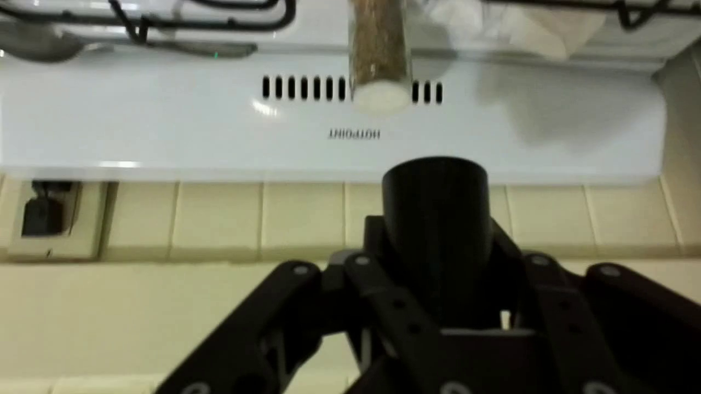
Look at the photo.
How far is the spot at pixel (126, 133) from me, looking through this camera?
approx. 33.5 cm

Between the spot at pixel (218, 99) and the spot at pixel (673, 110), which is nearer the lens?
the spot at pixel (218, 99)

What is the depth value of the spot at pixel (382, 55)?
approx. 26.5 cm

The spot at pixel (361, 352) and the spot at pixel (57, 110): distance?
approx. 35.3 cm

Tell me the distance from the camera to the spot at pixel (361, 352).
approx. 11.2 cm

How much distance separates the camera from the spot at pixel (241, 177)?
approx. 35.2 cm

